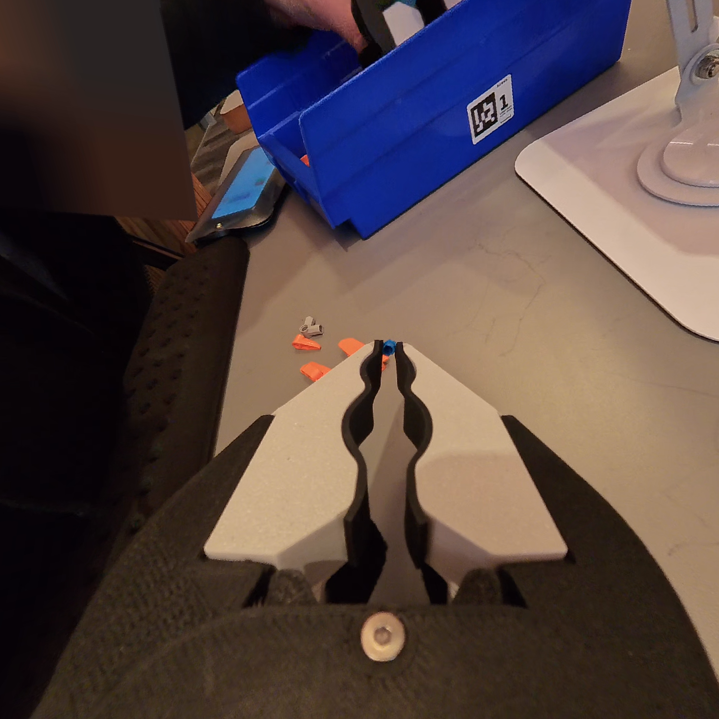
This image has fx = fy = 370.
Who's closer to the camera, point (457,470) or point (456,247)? Looks like point (457,470).
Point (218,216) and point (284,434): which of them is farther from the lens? Looks like point (218,216).
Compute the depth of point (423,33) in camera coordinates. Estimated at 9.4 inches.
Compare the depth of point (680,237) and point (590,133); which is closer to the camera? Point (680,237) is the nearer one.
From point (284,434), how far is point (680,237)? roughly 9.1 inches
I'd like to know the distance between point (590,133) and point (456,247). About 5.2 inches, straight-line.
